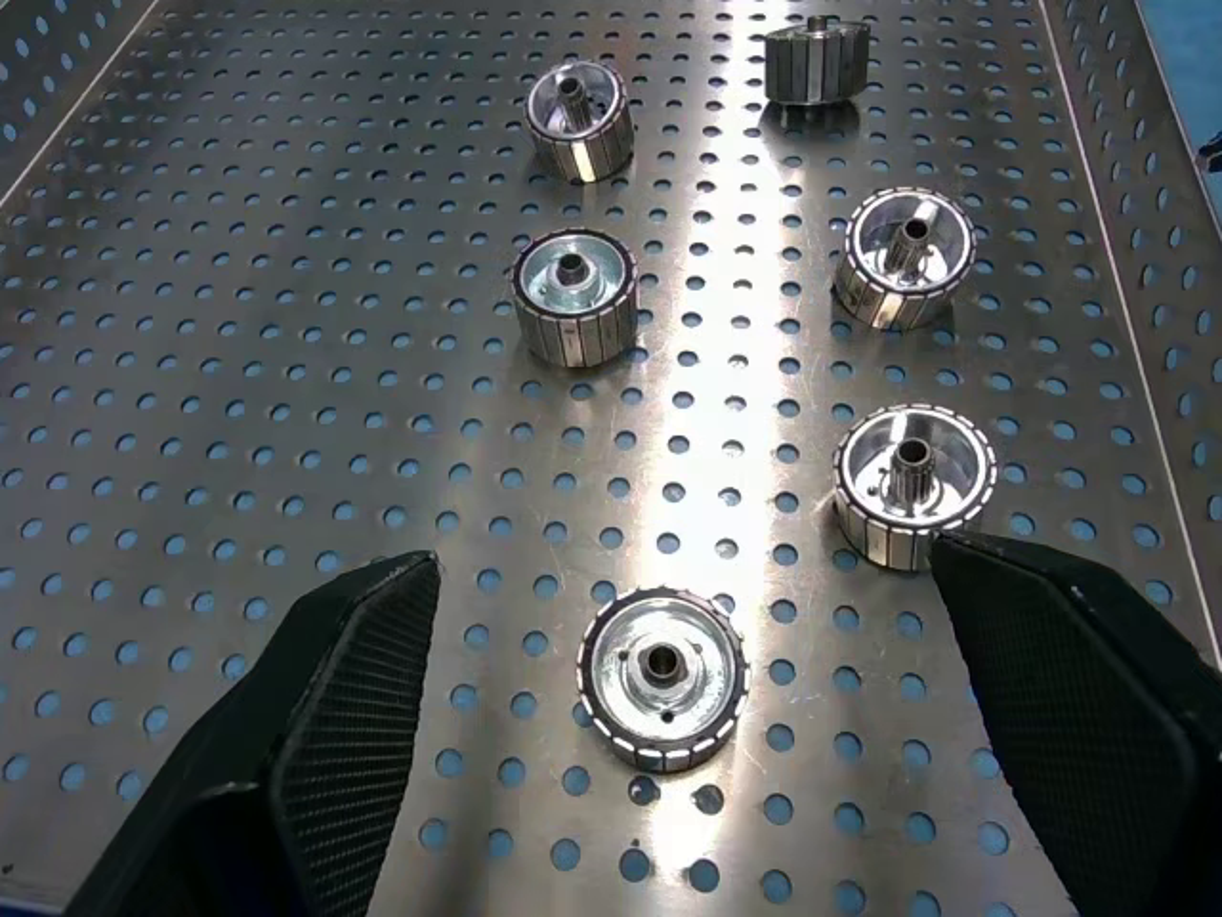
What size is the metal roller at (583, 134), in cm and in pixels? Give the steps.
Physical size ≈ 4.0 cm
Edge pixels: (565, 64), (595, 180)
Size in the image = √((595 - 565)² + (180 - 64)²) = 120 px
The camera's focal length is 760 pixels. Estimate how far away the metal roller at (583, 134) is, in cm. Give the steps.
Distance from the camera = focal length · physical size / size in the image = 760 · 4.0 / 120 = 25.3 cm
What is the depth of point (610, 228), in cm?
26.2
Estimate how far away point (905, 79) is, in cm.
28.7
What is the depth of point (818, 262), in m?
0.249
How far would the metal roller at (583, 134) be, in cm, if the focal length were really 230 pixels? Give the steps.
Distance from the camera = focal length · physical size / size in the image = 230 · 4.0 / 120 = 7.7 cm
